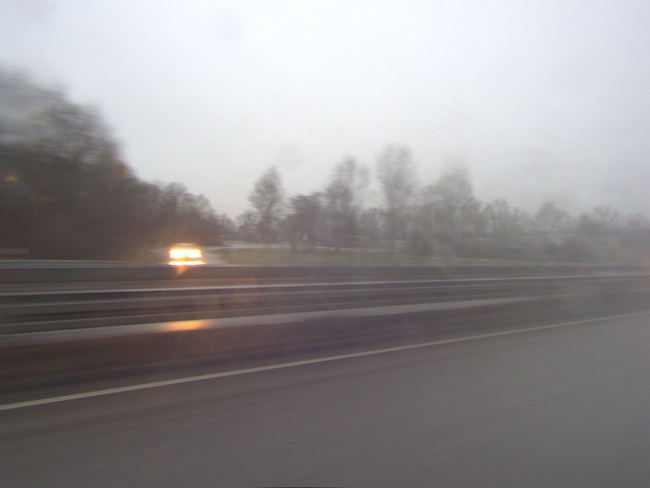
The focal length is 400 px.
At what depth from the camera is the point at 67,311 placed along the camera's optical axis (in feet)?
15.4

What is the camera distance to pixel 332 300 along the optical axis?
686 cm

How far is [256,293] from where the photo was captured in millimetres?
6219

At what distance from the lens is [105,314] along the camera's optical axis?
16.1ft

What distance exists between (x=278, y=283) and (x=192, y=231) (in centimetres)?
6710

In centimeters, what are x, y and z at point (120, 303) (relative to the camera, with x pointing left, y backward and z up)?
(265, -503, -74)

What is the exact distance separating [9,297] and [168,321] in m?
2.01

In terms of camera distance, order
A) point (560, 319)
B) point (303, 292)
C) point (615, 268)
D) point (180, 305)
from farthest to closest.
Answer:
point (615, 268), point (560, 319), point (303, 292), point (180, 305)

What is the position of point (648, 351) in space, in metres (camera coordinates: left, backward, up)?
(-4.95, -6.42, -1.59)

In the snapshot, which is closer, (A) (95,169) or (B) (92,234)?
(B) (92,234)

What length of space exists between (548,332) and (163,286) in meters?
6.88

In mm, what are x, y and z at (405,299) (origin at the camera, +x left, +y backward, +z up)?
(-1551, -7846, -1039)

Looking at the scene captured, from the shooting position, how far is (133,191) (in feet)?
128

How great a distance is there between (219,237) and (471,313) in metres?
66.4

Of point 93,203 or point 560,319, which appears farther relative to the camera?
point 93,203

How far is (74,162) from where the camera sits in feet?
118

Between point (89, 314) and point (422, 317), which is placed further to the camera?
point (422, 317)

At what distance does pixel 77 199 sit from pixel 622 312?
40064mm

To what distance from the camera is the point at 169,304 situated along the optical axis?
5331 mm

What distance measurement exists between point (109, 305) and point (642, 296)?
15.4m

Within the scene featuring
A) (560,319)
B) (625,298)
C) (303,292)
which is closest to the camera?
(303,292)

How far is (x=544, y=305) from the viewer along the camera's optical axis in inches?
417

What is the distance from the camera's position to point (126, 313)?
4.99m
